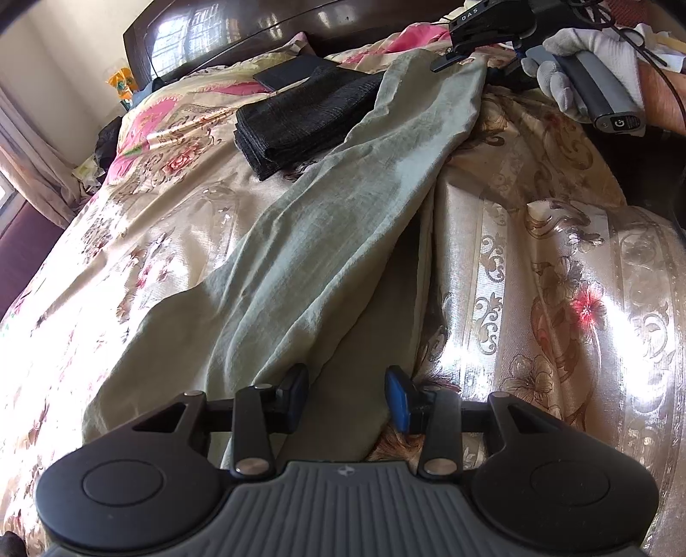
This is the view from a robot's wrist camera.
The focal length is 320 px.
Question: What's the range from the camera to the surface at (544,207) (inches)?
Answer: 6.8

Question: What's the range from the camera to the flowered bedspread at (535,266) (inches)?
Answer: 6.2

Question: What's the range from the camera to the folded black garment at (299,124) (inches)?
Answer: 14.0

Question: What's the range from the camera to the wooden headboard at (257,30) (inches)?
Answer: 28.2

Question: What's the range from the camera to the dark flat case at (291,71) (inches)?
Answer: 23.4

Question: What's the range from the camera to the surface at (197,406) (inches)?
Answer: 3.2

